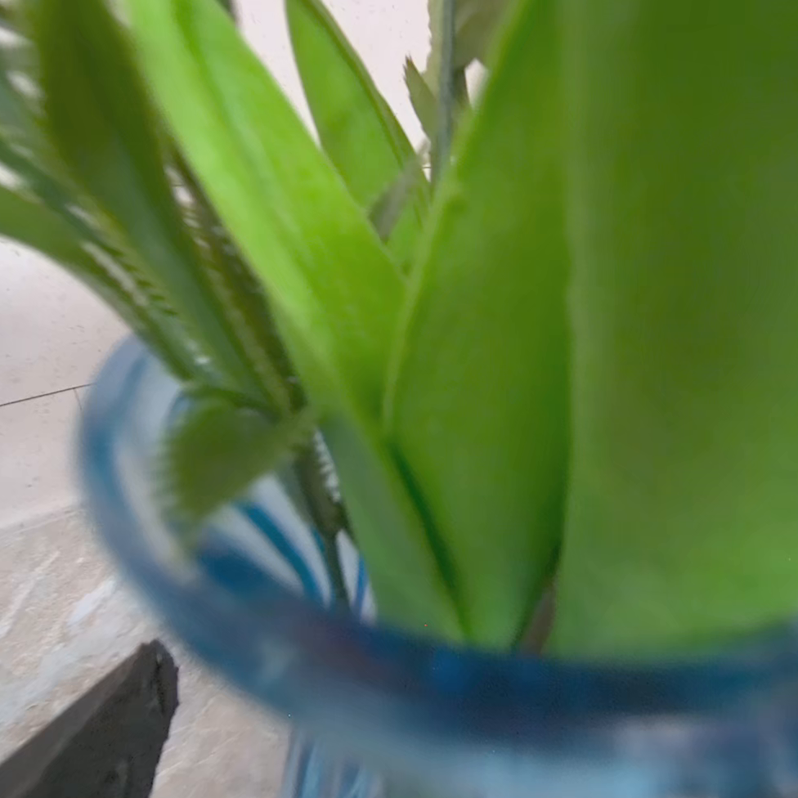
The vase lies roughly 5.0 centimetres from the fingertips.
